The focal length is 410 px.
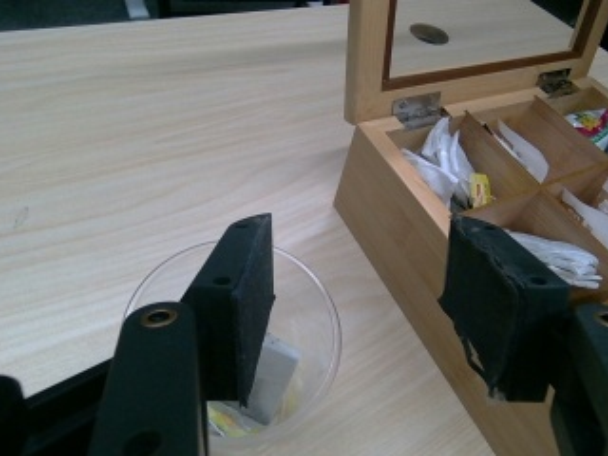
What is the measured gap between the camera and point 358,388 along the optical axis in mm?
222

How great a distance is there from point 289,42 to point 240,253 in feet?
1.31

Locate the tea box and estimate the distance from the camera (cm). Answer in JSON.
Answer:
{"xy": [532, 208], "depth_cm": 23.4}

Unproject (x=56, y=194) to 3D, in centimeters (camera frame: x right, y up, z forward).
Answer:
(-16.1, 2.2, 27.5)

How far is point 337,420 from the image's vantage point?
0.691 ft

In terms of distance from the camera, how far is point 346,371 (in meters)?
0.23

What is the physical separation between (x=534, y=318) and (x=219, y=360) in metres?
0.06

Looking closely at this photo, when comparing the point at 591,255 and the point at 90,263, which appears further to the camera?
the point at 90,263

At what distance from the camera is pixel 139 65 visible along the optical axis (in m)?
0.37

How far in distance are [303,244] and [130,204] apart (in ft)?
0.38

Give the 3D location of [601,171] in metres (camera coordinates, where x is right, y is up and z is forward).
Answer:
(0.191, 0.036, 0.253)

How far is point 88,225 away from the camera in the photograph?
26.4 centimetres

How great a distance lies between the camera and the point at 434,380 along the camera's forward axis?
0.751ft

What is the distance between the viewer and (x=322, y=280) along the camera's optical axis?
0.855 ft

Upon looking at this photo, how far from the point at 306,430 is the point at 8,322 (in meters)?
0.16

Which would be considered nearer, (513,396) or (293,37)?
(513,396)

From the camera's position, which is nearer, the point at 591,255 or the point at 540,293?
the point at 540,293

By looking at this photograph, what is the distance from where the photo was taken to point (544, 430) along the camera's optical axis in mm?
173
